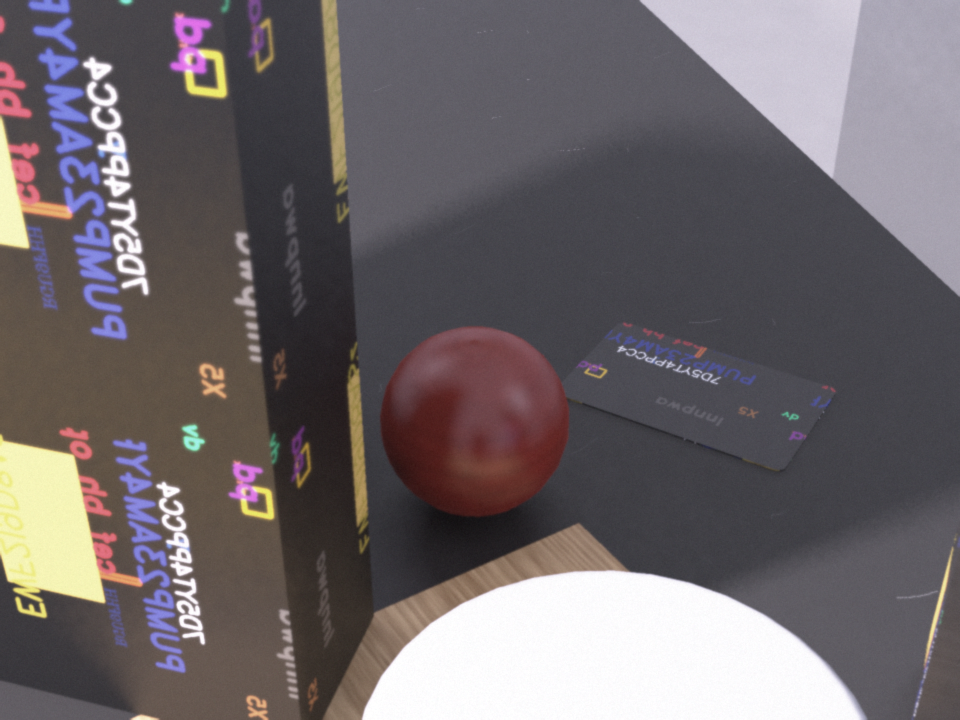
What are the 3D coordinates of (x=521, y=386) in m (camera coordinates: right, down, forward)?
(0.012, 0.008, 0.406)

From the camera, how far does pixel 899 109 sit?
1.84 metres

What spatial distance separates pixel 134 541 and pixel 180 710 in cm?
5.8

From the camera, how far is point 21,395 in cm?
31.4

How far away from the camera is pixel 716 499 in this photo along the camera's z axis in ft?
1.46

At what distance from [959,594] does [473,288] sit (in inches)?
10.57

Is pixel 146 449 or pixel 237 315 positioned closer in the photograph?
pixel 237 315

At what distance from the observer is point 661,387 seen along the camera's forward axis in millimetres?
493

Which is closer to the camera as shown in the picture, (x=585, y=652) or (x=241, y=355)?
(x=585, y=652)

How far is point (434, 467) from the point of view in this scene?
0.41 m

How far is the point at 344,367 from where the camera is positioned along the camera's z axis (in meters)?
0.34

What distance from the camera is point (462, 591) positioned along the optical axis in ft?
1.34

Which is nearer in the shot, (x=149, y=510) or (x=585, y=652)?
(x=585, y=652)

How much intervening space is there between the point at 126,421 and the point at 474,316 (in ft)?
0.78

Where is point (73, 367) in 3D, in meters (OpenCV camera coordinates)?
(-0.089, 0.002, 0.305)

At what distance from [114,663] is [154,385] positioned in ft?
0.32

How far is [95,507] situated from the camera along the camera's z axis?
32.8 centimetres
